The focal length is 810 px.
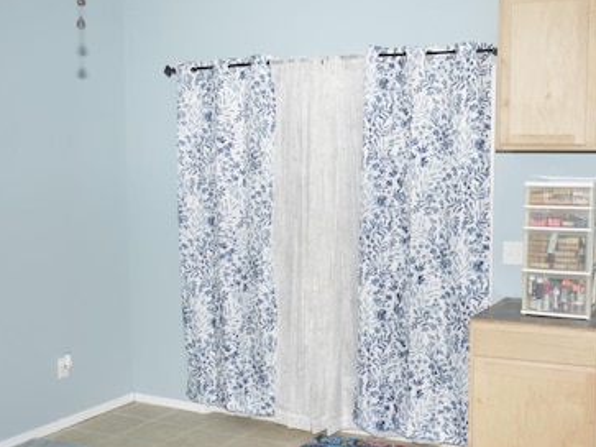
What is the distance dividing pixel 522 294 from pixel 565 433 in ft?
2.09

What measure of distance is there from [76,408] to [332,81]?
240 cm

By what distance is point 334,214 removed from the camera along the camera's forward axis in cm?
440

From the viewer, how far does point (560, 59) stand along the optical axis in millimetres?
3519

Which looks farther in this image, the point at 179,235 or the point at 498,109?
the point at 179,235

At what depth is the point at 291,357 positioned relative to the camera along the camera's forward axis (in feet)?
15.0

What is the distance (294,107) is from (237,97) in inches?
14.3

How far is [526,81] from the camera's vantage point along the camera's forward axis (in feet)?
11.8

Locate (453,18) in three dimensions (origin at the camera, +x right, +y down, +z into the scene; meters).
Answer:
(0.79, -1.03, 4.07)

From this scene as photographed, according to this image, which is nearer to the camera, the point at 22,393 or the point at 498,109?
the point at 498,109

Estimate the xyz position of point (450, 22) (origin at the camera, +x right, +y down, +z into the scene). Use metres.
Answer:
(0.77, -1.02, 4.07)

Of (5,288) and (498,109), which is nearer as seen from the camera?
(498,109)

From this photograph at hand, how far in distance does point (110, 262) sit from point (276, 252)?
43.6 inches

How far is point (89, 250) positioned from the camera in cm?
485

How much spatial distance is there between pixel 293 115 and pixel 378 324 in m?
1.24

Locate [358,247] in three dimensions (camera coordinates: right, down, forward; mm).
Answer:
(327, 128, 4315)

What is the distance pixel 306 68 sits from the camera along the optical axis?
4.44 m

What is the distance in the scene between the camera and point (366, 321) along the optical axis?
4.28 meters

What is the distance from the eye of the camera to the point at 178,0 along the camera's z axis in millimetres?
4883

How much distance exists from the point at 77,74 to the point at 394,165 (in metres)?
1.92

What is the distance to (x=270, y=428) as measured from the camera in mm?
4625
